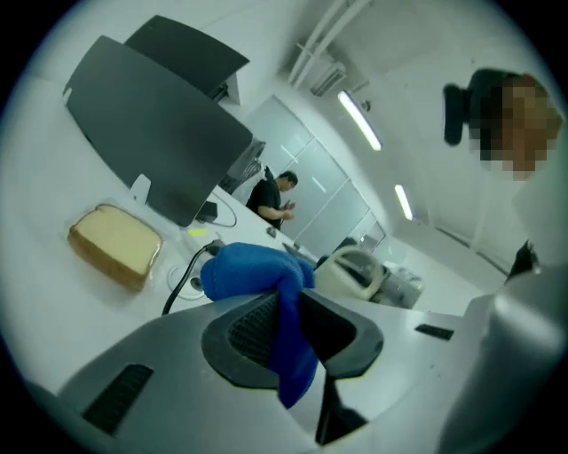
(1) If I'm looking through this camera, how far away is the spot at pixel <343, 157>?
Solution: About 260.8 cm
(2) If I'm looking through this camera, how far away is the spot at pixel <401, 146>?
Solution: About 213.5 cm
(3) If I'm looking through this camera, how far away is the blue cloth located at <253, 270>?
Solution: About 9.2 cm
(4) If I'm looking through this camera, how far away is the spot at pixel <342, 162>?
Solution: About 264.4 cm
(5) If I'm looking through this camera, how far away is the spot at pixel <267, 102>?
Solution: About 191.6 cm
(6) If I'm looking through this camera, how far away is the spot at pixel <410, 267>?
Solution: About 294.6 cm
